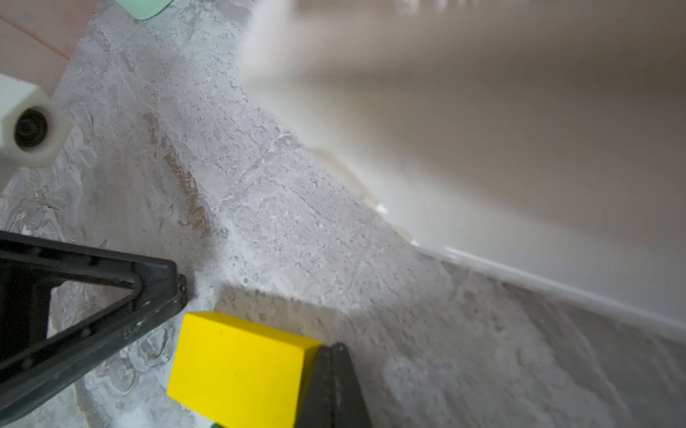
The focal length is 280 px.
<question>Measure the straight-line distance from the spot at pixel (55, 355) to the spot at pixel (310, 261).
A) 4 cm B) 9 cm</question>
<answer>B</answer>
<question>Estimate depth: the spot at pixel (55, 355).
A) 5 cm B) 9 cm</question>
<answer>B</answer>
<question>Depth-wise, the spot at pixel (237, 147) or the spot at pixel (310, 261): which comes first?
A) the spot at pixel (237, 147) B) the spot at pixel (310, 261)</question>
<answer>B</answer>
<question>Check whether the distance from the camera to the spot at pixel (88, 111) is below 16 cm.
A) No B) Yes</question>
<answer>A</answer>
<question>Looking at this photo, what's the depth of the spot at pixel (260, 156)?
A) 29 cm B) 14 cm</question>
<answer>B</answer>
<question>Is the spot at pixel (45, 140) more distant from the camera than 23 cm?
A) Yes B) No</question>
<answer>B</answer>
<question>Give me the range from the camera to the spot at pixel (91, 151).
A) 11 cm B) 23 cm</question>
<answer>B</answer>
